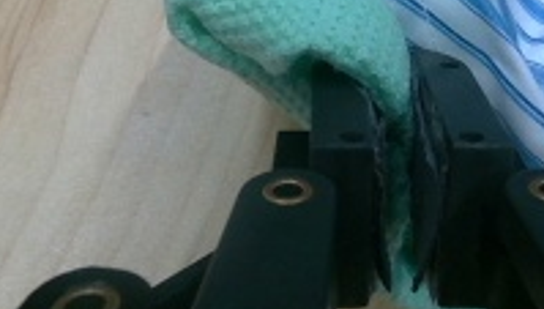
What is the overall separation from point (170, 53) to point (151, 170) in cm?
3.2

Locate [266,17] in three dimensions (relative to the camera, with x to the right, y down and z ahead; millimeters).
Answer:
(-1, -21, 90)

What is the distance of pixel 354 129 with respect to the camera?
0.272ft

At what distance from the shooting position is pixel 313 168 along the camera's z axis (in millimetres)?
81

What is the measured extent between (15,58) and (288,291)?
12.4 cm

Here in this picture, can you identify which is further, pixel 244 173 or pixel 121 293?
pixel 244 173

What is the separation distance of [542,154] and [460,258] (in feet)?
0.12

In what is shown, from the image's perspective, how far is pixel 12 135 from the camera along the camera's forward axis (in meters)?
0.15

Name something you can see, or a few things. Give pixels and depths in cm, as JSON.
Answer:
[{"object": "green cloth", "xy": [293, 12], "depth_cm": 9.0}]

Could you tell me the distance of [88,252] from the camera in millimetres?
137

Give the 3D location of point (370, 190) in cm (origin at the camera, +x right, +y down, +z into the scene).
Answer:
(1.4, 0.5, 8.1)

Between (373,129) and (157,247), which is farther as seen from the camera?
(157,247)

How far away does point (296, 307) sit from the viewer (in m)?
0.06

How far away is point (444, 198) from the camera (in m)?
0.08

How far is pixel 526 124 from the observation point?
103 mm

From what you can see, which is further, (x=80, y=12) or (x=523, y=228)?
(x=80, y=12)

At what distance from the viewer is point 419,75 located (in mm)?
95
